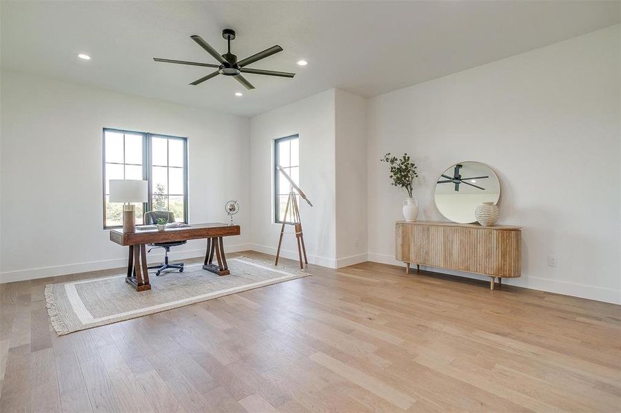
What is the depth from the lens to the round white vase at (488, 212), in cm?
363.7
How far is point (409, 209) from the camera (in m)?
4.41
